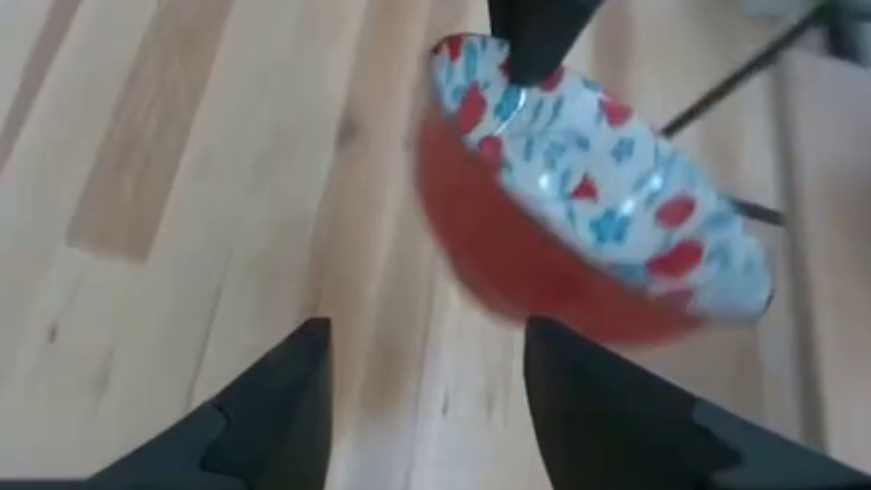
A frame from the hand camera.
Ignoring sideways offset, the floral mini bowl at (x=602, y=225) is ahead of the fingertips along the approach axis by 12 centimeters.
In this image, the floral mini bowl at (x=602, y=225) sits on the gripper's right.
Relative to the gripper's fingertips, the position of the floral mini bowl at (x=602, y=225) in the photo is higher.
